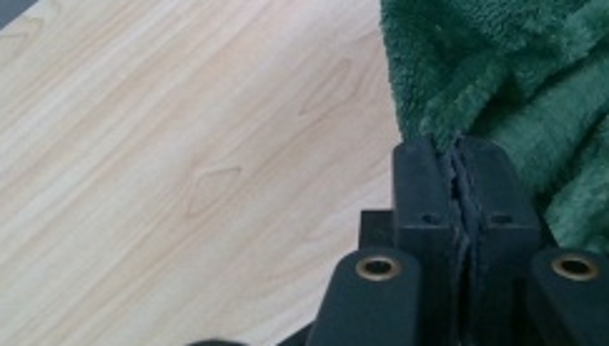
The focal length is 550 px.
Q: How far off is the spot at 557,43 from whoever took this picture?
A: I'd estimate 107 millimeters.
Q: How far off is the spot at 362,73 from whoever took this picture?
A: I'd estimate 261 millimeters.
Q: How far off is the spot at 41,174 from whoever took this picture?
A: I'd estimate 292 millimeters.
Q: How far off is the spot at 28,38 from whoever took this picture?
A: I'd estimate 338 millimeters.
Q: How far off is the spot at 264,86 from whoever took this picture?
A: I'd estimate 274 millimeters.
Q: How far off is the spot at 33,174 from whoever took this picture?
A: I'd estimate 293 millimeters.
